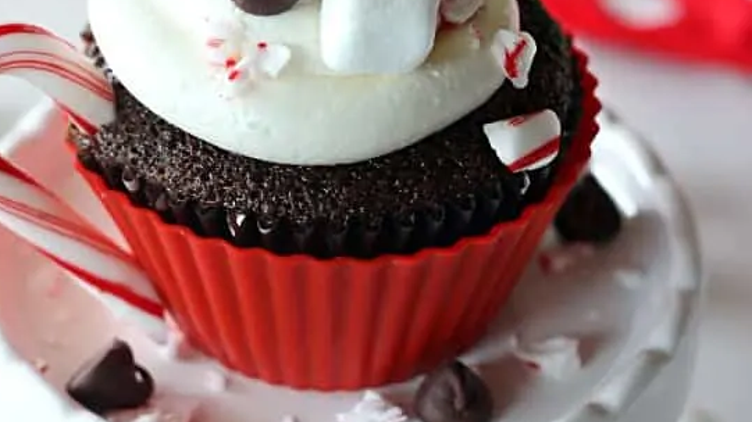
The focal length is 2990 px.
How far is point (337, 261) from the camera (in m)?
0.42
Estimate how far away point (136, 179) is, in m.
0.43
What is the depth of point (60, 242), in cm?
43.7
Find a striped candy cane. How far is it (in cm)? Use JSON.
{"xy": [4, 174], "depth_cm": 43.2}
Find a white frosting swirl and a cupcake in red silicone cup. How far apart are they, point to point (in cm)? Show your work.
White frosting swirl: at (284, 53), depth ≈ 41.3 cm
Cupcake in red silicone cup: at (291, 104), depth ≈ 41.2 cm
Gap across the image ≈ 0.7 cm
Depth gap = 41.3 − 41.2 = 0.1 cm
Total distance = √(gap across the image² + depth gap²) = √(0.7² + 0.1²) = 0.7 cm
